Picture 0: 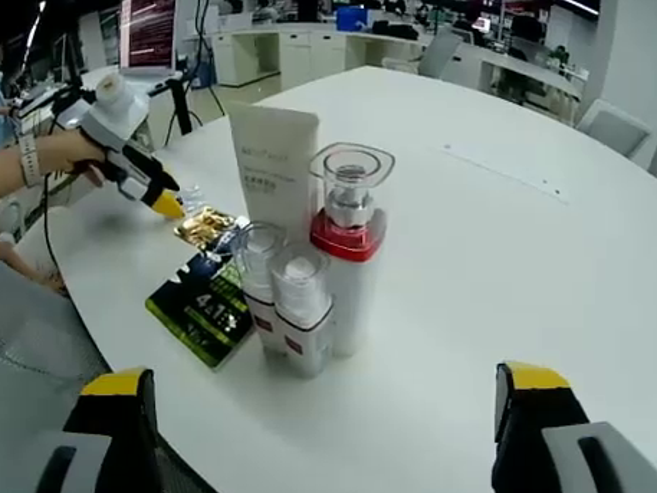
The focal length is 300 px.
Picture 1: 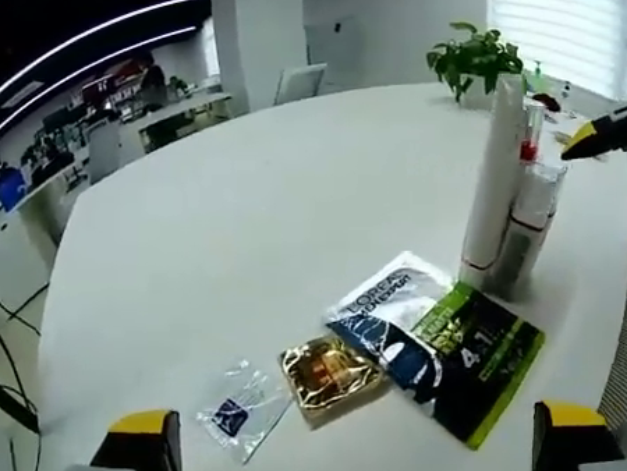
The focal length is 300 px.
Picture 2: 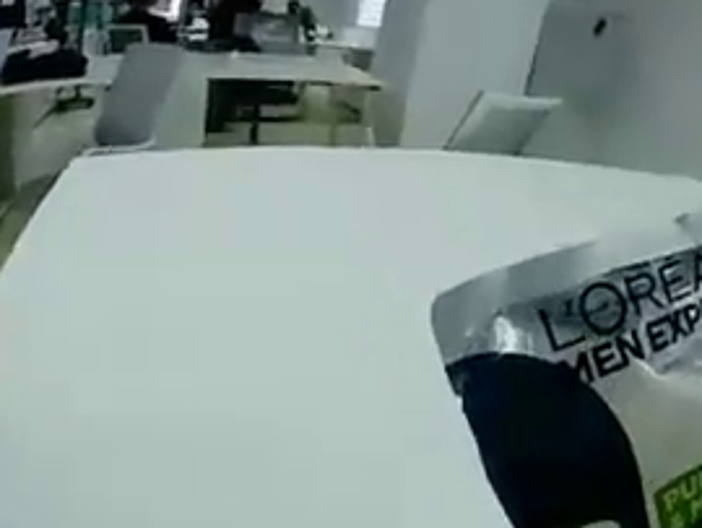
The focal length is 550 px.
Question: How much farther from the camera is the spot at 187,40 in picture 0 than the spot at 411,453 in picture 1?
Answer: 2750 millimetres

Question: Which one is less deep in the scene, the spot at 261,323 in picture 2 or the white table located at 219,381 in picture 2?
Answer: the white table located at 219,381 in picture 2

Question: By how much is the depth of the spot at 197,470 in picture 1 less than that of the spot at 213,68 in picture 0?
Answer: 2954 millimetres

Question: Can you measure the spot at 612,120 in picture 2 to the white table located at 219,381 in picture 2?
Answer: 3180 millimetres

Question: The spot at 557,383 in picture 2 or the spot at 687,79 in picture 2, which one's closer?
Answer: the spot at 557,383 in picture 2

